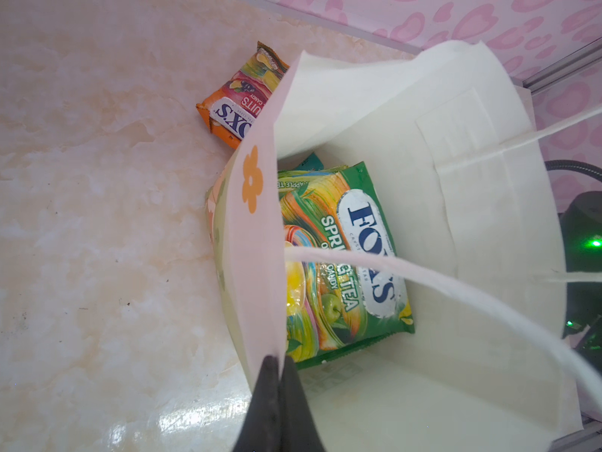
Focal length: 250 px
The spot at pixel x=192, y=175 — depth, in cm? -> The depth is 31.5 cm.
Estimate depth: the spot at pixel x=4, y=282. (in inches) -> 9.0 in, roughly.
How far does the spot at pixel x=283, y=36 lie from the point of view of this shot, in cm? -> Close to 39.1 cm.
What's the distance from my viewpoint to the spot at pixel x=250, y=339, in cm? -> Its depth is about 10.0 cm.
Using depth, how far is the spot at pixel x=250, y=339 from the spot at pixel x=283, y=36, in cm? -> Around 43.2 cm, point to point.
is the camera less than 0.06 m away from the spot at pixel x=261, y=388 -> no
